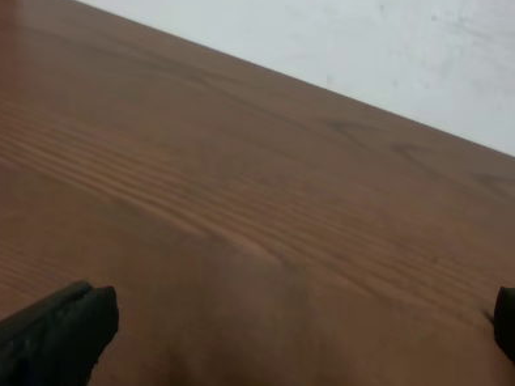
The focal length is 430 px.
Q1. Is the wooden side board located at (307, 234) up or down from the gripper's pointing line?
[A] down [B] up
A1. [A] down

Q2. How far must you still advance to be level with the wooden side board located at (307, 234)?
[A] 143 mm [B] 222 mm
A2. [B] 222 mm

